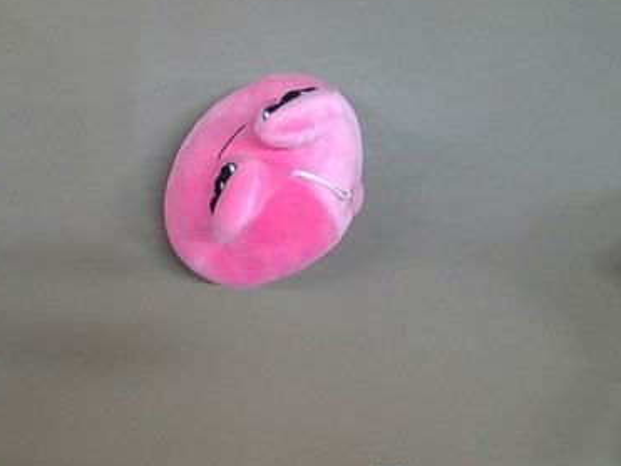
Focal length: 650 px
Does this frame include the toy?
yes

